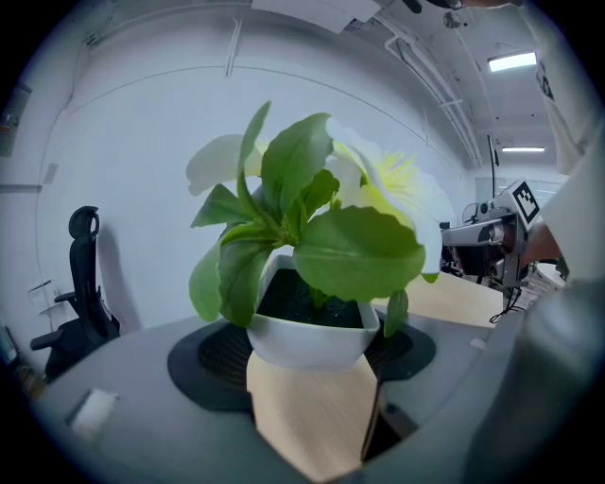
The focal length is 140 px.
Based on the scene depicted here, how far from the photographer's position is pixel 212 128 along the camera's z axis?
0.625m

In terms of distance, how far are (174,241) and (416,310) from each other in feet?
3.832

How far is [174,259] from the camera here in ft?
2.252

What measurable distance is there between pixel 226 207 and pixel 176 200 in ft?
3.019

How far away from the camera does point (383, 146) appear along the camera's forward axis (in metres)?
1.143

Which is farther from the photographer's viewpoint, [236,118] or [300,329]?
[236,118]

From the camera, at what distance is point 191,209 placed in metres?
0.684

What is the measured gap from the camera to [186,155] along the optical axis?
0.607m

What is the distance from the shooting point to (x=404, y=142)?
1261mm

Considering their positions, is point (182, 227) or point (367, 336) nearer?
point (367, 336)

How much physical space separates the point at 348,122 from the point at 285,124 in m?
0.553

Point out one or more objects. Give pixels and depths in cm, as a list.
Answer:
- small white pot (307, 334): 5.2 cm

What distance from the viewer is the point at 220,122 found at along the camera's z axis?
636mm

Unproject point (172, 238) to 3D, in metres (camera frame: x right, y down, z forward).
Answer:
(-0.775, -0.010, 0.664)

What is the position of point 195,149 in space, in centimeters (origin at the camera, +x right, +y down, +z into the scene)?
(-62.7, -52.3, 62.0)

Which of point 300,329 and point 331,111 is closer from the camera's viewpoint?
point 300,329

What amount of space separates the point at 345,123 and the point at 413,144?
3.786 feet

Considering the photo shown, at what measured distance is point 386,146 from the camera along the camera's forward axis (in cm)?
115.6
